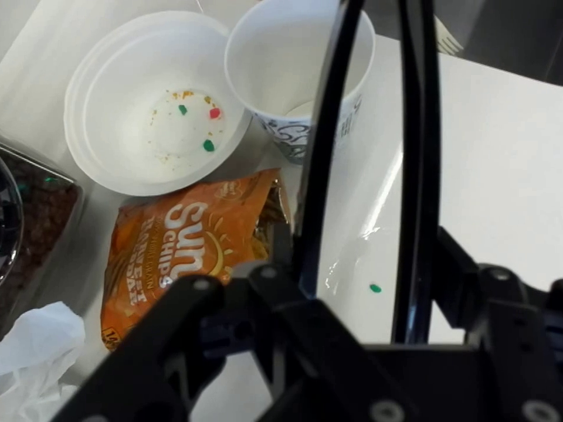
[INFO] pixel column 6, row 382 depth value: 28.2 cm.
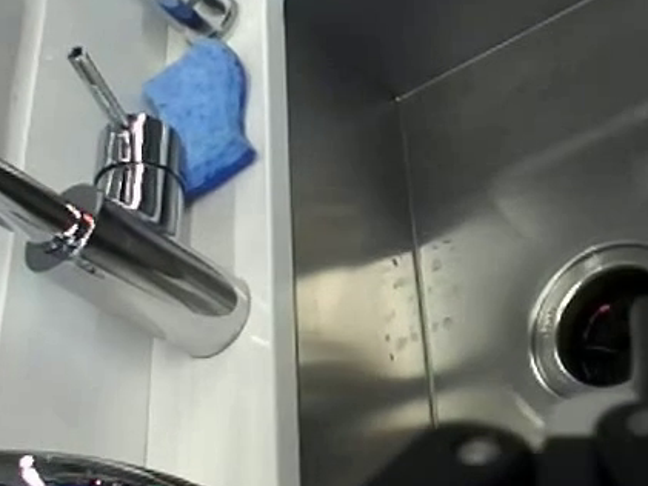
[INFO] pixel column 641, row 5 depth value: 85.4 cm.
